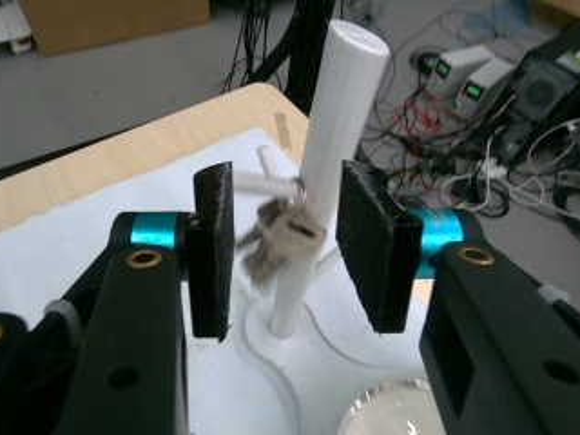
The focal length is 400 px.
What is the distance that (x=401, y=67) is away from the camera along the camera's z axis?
1.706m

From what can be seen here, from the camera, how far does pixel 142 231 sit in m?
0.085

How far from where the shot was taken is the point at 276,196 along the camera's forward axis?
162mm

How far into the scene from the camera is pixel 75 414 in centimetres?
4.4

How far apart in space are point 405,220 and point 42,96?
1.621 m

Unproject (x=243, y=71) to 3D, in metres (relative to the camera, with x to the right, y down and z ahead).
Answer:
(-0.155, -0.485, 1.299)

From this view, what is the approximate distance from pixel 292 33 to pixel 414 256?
124.1 centimetres

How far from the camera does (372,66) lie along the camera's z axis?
12.0 centimetres

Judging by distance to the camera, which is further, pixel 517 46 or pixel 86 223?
pixel 517 46

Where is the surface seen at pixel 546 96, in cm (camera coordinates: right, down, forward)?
(73.5, -34.8, 119.8)

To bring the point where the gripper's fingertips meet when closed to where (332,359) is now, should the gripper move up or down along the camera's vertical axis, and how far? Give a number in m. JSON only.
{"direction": "down", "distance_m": 0.101}

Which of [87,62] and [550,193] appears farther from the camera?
[87,62]

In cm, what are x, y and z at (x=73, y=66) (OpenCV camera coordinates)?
(-84.6, -59.2, 146.2)

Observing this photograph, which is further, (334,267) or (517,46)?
(517,46)

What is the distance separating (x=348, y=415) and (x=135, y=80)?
59.01 inches

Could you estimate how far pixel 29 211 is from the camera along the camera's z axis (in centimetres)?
38.0

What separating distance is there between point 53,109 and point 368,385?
144.7 cm

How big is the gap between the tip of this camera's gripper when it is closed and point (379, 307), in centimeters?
3.4

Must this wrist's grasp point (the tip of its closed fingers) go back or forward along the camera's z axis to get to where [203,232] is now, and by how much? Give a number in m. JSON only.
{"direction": "back", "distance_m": 0.032}

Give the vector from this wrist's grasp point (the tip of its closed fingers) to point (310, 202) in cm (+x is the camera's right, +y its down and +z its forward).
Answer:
(1.0, -1.3, 5.5)

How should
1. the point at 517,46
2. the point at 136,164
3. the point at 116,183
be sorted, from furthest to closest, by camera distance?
the point at 517,46 > the point at 136,164 > the point at 116,183

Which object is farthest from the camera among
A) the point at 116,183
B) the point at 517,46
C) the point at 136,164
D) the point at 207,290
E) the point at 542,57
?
the point at 517,46

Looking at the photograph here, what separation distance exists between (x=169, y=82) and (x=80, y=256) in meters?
1.272

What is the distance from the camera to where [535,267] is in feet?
3.834

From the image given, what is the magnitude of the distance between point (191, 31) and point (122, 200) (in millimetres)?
1526

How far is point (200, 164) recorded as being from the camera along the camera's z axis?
0.421 metres

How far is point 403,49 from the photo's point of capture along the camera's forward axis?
1.786 metres
